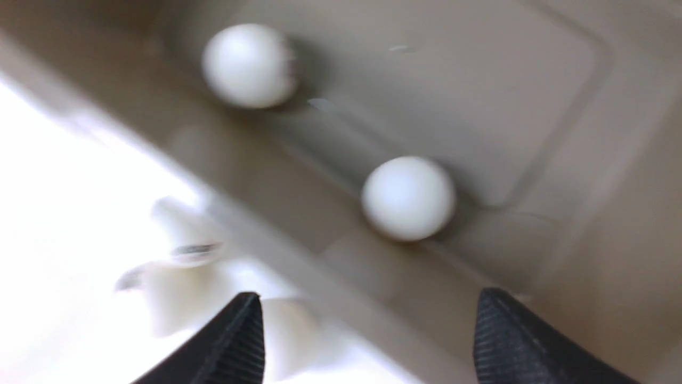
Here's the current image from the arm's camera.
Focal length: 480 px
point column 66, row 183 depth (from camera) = 281 millimetres
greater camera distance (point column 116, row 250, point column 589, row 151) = point column 116, row 250
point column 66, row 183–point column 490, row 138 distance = 238 millimetres
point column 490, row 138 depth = 239 millimetres
